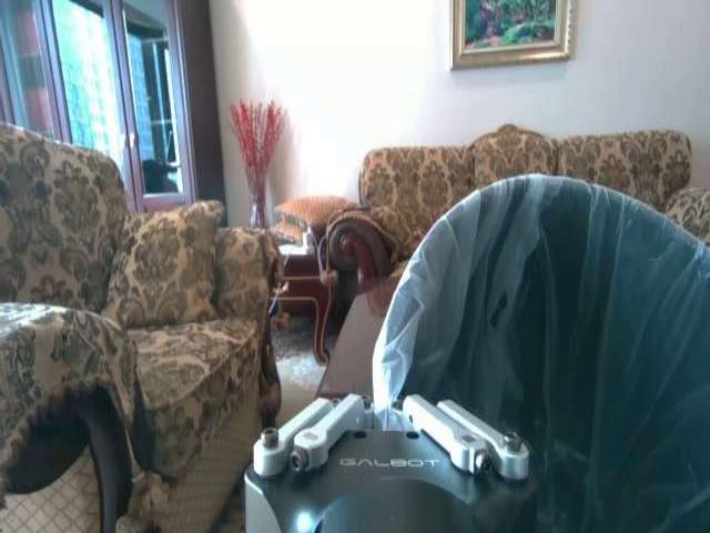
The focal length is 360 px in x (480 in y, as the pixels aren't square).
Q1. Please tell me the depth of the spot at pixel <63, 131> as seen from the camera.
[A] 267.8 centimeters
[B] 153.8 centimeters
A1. A

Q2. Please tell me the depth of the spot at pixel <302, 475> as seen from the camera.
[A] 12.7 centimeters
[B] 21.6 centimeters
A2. A

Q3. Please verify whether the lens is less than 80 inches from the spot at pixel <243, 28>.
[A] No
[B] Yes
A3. A

